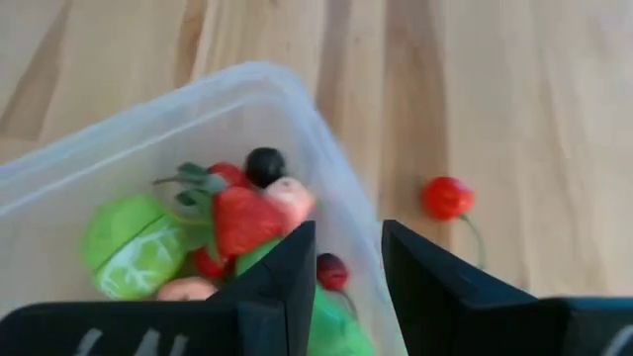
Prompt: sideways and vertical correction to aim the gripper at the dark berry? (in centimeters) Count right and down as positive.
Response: [-4.0, -0.5]

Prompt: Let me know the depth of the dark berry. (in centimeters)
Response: 16.9

